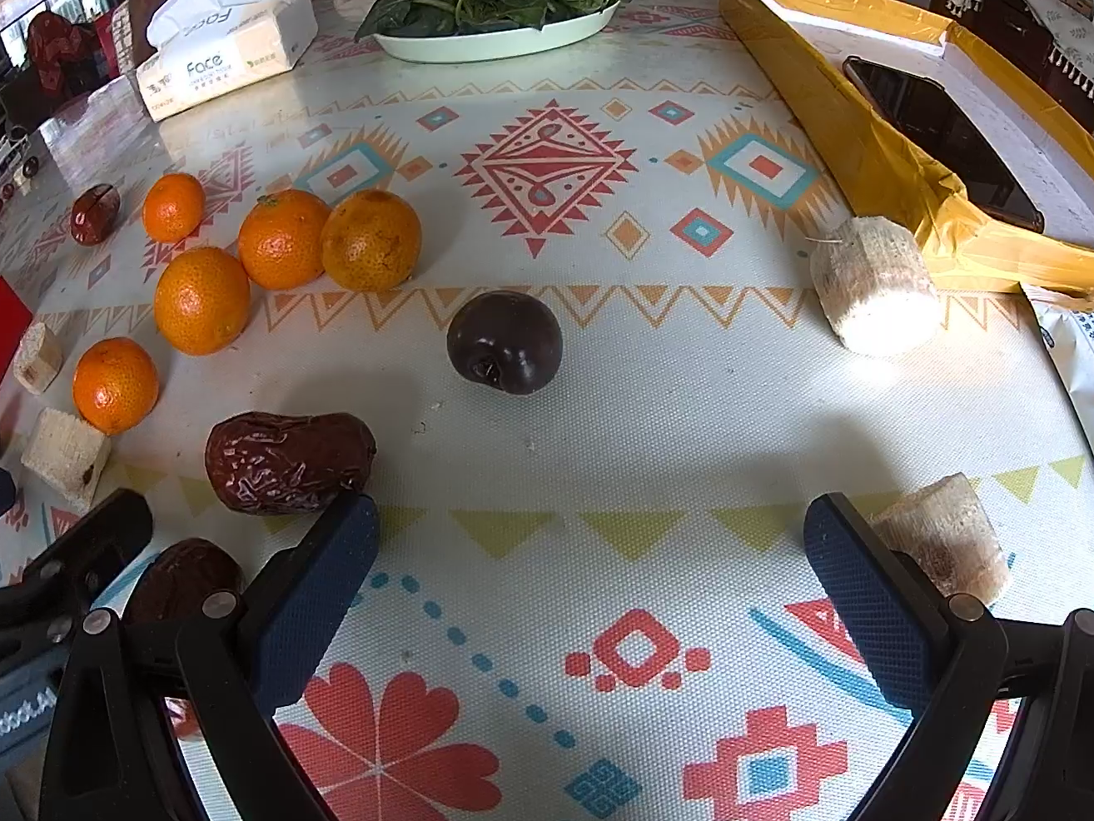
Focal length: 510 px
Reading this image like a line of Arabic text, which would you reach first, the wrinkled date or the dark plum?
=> the dark plum
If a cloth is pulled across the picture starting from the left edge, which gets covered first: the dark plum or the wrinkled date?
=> the wrinkled date
